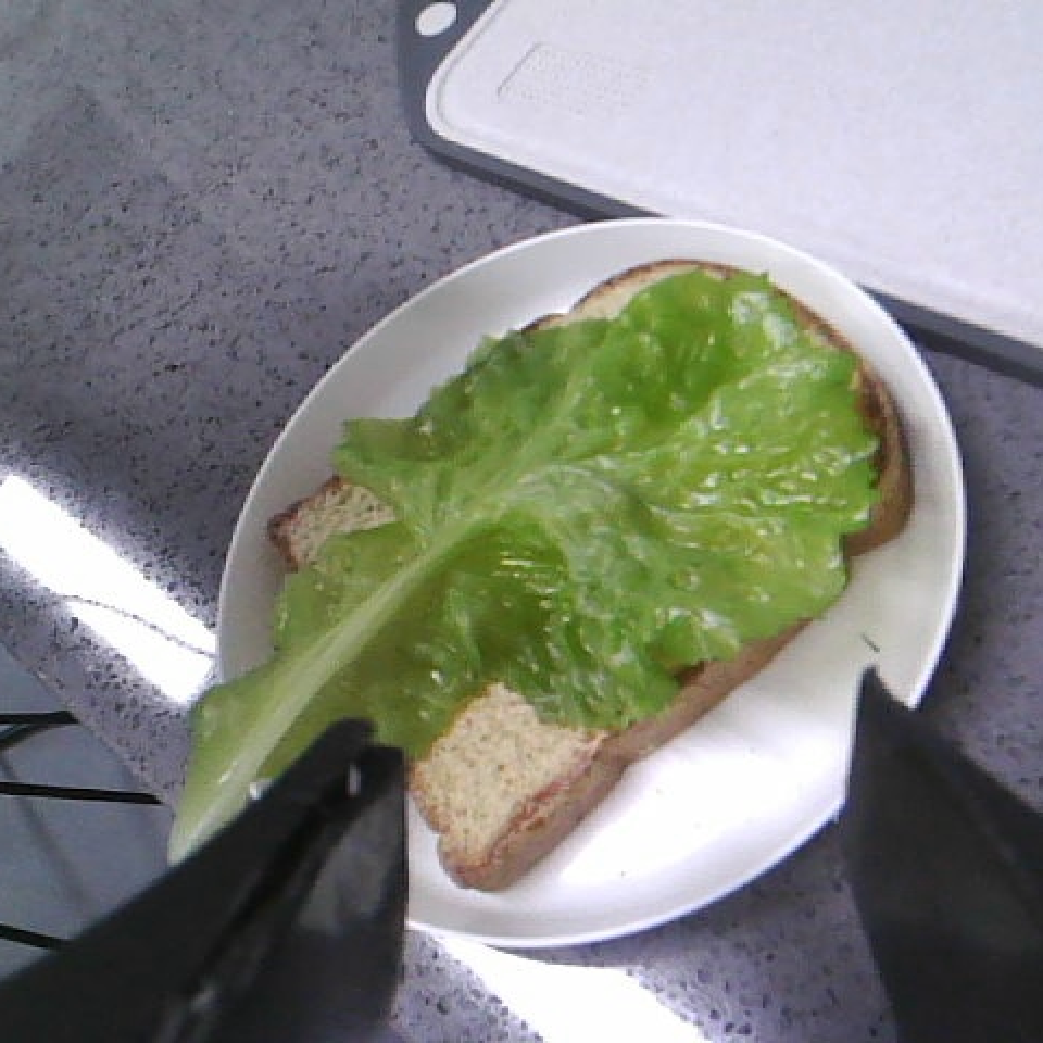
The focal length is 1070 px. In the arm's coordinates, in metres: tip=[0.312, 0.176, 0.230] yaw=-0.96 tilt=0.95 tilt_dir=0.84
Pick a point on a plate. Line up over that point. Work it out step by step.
Plate: pixel (713, 809)
Spot straight below the gripper: (809, 959)
Error right in the image ~ -0.016 m
Error up in the image ~ 0.029 m
Image right, in the arm's axes = (cos(yaw), sin(yaw)) = (cos(-0.96), sin(-0.96)) = (0.574, -0.819)
Image up, in the arm's axes = (-sin(yaw), cos(yaw)) = (0.819, 0.574)
Move = error right * image right + error up * image up = -0.016 * (0.574, -0.819) + 0.029 * (0.819, 0.574) = (0.015, 0.030) m
Goal = tip + move = (0.312, 0.176) + (0.015, 0.030) = (0.327, 0.206) m
Length of the move = sqrt(0.015**2 + 0.030**2) = 0.034 m
Lined up already (within 0.02 m)? 0.034 >= 0.02, so no
